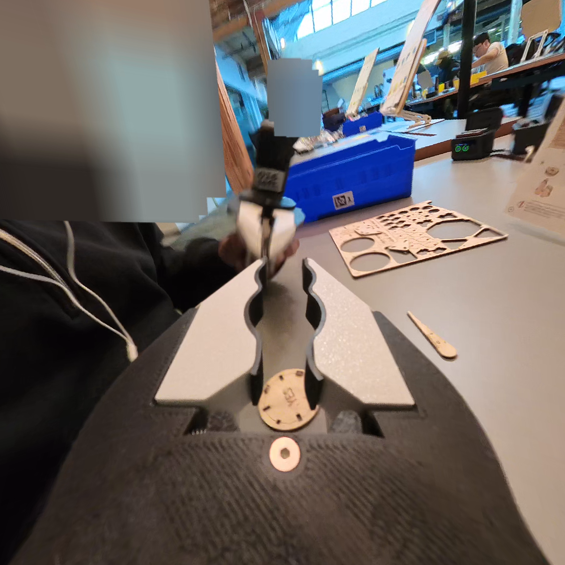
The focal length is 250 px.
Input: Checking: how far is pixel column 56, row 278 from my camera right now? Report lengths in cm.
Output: 20.5 cm
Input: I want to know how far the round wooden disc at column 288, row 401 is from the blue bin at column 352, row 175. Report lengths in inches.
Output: 17.2 in
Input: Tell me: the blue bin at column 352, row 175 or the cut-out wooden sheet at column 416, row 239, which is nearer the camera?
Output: the cut-out wooden sheet
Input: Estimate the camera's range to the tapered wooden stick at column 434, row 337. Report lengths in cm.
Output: 20.6 cm
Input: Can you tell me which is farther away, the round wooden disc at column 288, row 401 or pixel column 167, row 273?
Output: pixel column 167, row 273
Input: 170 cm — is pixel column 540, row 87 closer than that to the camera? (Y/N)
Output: N
